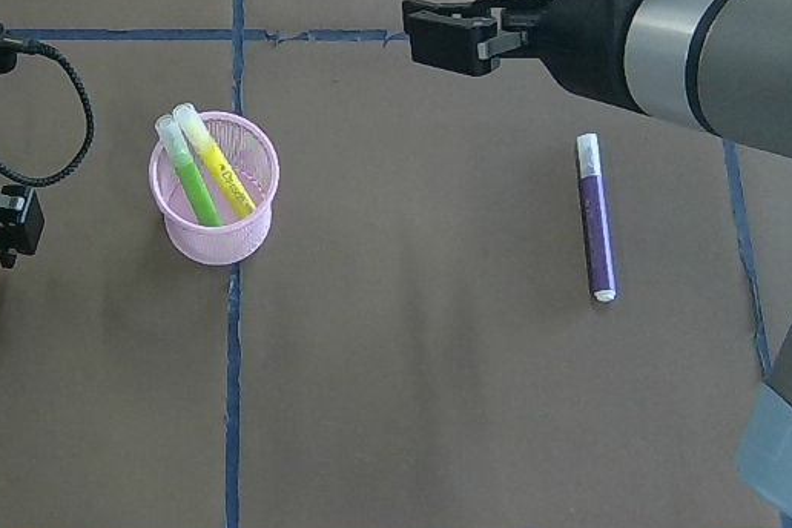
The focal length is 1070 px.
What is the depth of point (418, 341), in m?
0.810
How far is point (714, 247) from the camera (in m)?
0.834
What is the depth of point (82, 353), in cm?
80.3
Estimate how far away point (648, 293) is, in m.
0.824
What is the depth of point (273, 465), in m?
0.777
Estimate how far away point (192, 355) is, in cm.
79.8
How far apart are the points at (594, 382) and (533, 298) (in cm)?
7.5
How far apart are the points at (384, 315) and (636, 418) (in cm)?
19.8
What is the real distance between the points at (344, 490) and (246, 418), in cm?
8.7
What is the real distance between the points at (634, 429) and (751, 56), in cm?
42.1
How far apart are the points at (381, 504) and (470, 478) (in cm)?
6.8
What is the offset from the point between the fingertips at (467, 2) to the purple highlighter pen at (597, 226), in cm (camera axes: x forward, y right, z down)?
15.2, 13.0, 15.1
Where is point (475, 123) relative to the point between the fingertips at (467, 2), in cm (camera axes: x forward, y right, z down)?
19.0, 4.3, 7.0
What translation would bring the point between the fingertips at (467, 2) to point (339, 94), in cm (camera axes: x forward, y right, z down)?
20.6, -6.6, 4.5
